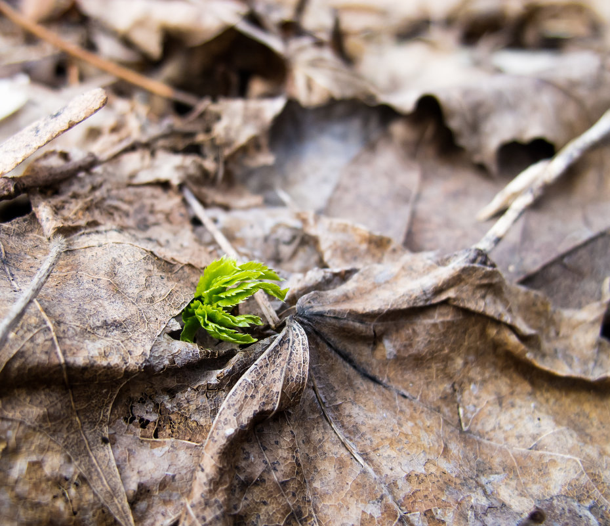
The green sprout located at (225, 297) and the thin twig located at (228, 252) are 0.7 inches apart.
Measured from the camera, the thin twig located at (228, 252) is 4.0 inches away.
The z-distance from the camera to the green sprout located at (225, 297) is 3.4 inches.
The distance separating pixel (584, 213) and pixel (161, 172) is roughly 3.7 inches.
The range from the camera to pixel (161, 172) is 4.5 inches.
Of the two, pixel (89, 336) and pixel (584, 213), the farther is pixel (584, 213).
